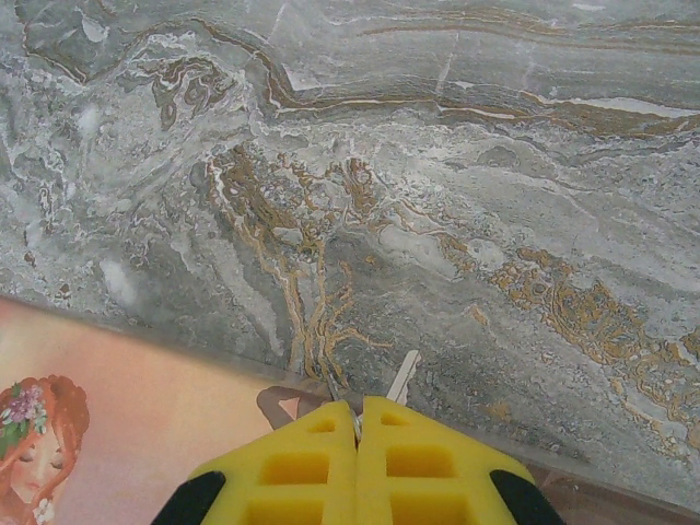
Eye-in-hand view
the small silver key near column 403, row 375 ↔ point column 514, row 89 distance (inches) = 5.7
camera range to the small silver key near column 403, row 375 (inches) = 7.1
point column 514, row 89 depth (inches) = 8.1
